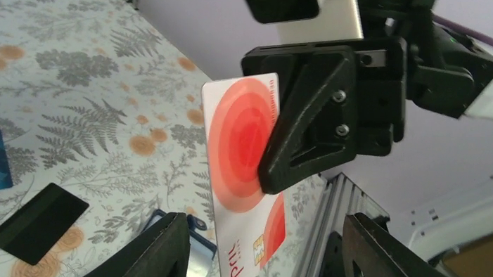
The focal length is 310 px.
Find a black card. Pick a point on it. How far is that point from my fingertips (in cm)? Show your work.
Where the fingertips would meet: at (267, 229), depth ≈ 9.5 cm
Black card: at (29, 233), depth ≈ 32.0 cm
Ahead = object depth - fingertip depth = 32.0 - 9.5 = 22.5 cm
Right of the fingertips ≈ -24.9 cm
Down from the fingertips ≈ 8.6 cm
Total distance = sqrt(ahead^2 + right^2 + down^2) = sqrt(22.5^2 + (-24.9)^2 + 8.6^2) = 34.6 cm
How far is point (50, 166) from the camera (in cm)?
38.0
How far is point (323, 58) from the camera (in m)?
0.162
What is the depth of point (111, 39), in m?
0.618
